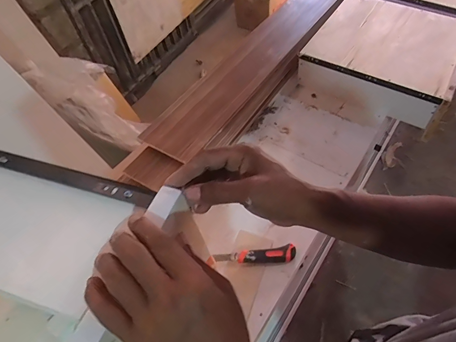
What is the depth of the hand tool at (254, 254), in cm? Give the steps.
Edge pixels: (215, 261), (296, 250)
Actual size parallel to the image plane ≈ 18.7 cm
Size in pixels = √((296 - 215)² + (261 - 250)²) = 82 px
Focal length ≈ 310 px
Distance = focal length · actual size / size in pixels = 310 · 18.7 / 82 = 70.7 cm
